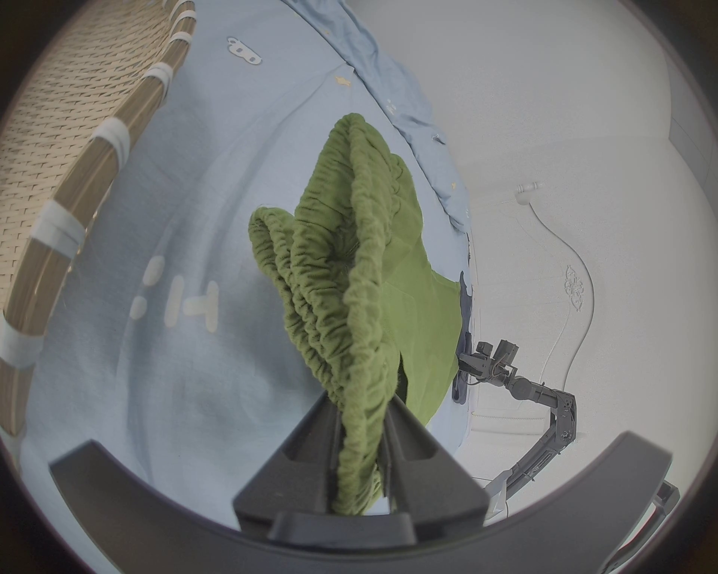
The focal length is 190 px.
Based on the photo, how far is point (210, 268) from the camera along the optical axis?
9.4cm

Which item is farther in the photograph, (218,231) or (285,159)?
(285,159)

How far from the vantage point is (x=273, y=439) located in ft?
0.353

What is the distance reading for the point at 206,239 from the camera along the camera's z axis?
0.093 meters

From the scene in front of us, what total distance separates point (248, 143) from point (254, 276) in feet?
0.341

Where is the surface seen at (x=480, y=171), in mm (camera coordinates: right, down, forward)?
(971, -930, 1253)

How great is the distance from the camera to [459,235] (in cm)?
85.5

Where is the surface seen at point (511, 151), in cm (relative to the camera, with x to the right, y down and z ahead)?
(125.5, -111.7, 112.4)

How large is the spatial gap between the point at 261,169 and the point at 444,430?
2.142ft

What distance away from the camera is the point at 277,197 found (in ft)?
0.442

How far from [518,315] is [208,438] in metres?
1.123

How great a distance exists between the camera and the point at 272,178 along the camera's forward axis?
0.131 meters

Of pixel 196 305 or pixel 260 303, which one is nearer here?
pixel 196 305

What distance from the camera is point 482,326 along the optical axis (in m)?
0.884

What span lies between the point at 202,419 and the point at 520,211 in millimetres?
1453

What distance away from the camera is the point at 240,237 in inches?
4.37

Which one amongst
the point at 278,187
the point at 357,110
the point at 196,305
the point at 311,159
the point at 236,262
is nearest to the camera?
the point at 196,305

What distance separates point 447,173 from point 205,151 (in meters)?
0.703

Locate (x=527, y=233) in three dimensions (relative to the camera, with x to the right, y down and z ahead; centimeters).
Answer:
(94.8, -30.4, 85.6)

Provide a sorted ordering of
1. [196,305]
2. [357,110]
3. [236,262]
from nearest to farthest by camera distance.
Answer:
[196,305]
[236,262]
[357,110]

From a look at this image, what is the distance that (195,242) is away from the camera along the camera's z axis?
0.087 m

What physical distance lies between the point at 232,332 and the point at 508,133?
1949mm

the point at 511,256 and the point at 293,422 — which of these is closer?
the point at 293,422
